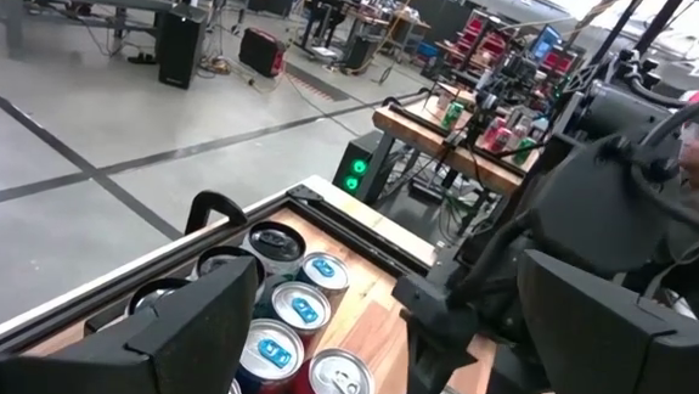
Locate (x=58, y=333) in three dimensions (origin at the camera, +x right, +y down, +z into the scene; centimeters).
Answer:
(-31.6, 14.9, 41.3)

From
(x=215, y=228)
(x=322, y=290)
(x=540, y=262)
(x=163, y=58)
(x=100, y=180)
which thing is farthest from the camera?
(x=163, y=58)

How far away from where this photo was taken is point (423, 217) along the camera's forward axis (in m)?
2.814

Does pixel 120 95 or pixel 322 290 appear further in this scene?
pixel 120 95

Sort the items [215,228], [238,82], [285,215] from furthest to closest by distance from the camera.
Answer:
[238,82] > [285,215] > [215,228]

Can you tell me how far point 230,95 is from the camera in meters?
3.743

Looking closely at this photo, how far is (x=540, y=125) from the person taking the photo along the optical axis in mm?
1981

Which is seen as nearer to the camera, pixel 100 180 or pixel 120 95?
pixel 100 180

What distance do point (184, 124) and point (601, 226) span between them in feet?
10.065

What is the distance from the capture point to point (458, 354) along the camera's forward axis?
0.832ft

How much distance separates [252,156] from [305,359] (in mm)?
2681

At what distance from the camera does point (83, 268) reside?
1.527 meters

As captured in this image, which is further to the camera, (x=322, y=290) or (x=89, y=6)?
(x=89, y=6)

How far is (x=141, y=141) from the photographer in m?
2.483

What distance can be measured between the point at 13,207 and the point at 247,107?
2.222 m

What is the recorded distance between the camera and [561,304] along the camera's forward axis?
3.37 inches

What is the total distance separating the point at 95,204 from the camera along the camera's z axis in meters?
1.852

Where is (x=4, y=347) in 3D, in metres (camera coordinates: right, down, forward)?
(-0.339, 0.147, 0.372)

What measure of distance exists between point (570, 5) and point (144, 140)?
15.050ft

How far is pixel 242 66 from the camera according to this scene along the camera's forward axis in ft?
15.230

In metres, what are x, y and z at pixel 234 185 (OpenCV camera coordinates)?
(-0.726, -0.072, 2.459)

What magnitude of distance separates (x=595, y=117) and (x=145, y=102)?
3.259m

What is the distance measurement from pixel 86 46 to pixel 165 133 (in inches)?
61.71
